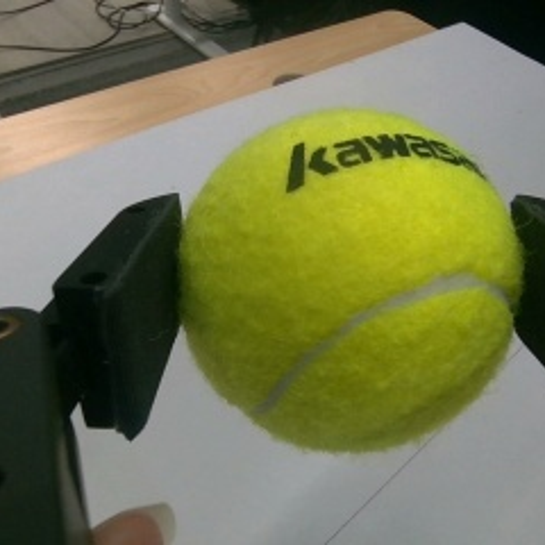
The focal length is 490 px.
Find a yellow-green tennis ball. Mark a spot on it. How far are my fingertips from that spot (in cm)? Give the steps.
Where the fingertips would meet: pixel (334, 251), depth: about 10.8 cm
Yellow-green tennis ball: pixel (350, 248), depth: about 6.6 cm
Forward = object depth - fingertip depth = 6.6 - 10.8 = -4.2 cm
Right of the fingertips: about 0.0 cm
Down from the fingertips: about 0.1 cm
Distance = sqrt(forward^2 + right^2 + down^2) = sqrt((-4.2)^2 + 0.0^2 + 0.1^2) = 4.2 cm
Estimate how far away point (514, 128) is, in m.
0.455
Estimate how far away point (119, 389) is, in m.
0.075
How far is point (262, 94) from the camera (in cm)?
43.4
